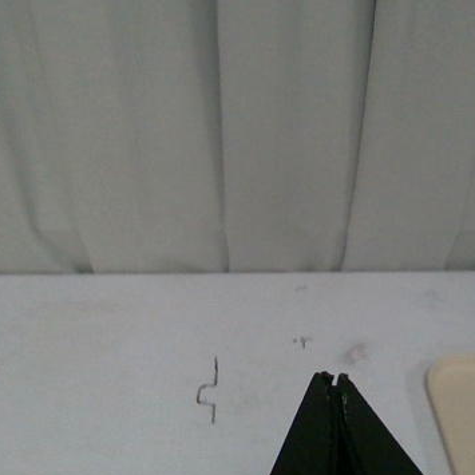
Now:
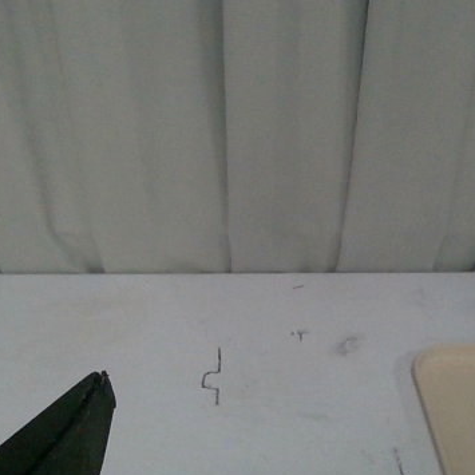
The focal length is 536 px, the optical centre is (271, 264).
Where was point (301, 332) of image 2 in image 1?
[304, 339]
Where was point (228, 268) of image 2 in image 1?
[225, 267]
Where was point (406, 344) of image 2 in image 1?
[417, 352]
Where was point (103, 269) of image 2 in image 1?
[92, 269]
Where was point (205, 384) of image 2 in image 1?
[200, 399]
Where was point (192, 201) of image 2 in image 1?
[185, 197]
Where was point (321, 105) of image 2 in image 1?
[326, 92]
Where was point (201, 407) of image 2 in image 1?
[195, 425]
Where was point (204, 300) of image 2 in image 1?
[199, 303]
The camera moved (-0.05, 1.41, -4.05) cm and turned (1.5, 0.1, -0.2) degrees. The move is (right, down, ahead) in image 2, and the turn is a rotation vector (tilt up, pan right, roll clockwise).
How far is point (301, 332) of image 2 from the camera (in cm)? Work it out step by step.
Match in image 1: (304, 339)
Lens distortion: small
Without the rotation = (304, 339) rotated by (-1.5, -0.1, 0.2) degrees = (303, 353)
Parallax in y = 353 − 332 = 21 px
Pixels from centre = 353 − 264 = 89 px
Depth = (focal length × move down − pixels from centre × move ahead) / parallax = (536 × 1.41 − 89 × (-4.05)) / 21 = (755.76 − (-360.45)) / 21 = 1116.21 / 21 = 53.2 cm
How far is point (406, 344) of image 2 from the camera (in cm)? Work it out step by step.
Match in image 1: (417, 352)
Lens distortion: small
Without the rotation = (417, 352) rotated by (-1.5, -0.1, 0.2) degrees = (416, 367)
Parallax in y = 367 − 344 = 23 px
Pixels from centre = 367 − 264 = 103 px
Depth = (focal length × move down − pixels from centre × move ahead) / parallax = (536 × 1.41 − 103 × (-4.05)) / 23 = (755.76 − (-417.15)) / 23 = 1172.91 / 23 = 51.0 cm
